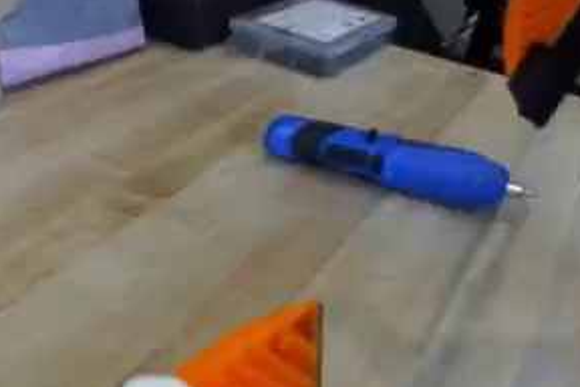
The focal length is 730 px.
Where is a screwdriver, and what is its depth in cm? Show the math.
Pixel: (387, 156)
Edge pixels: (266, 131), (525, 196)
Size in pixels = √((525 − 266)² + (196 − 131)²) = 267 px
Real size ≈ 23.3 cm
Depth = focal length × real size ÷ size in pixels = 730 × 23.3 ÷ 267 = 63.7 cm
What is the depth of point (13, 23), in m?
0.664
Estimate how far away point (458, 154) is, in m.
0.595
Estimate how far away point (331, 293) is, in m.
0.488
